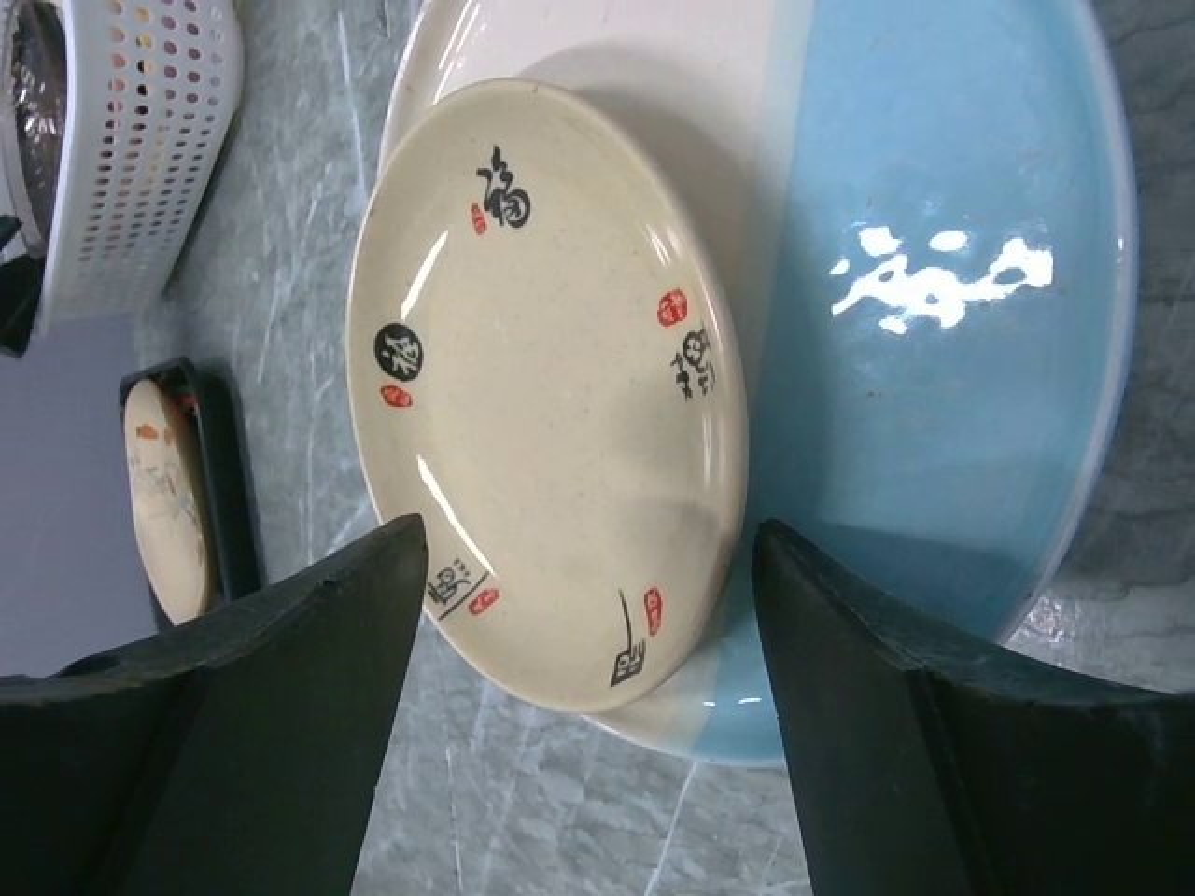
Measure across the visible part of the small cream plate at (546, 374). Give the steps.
True span ≈ 14.2 cm
Opposite edges: (470, 88), (623, 702)
Span in pixels = √((623 − 470)² + (702 − 88)²) = 633 px
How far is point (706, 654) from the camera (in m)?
0.167
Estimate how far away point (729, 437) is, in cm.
13.3
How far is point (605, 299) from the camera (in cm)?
16.9
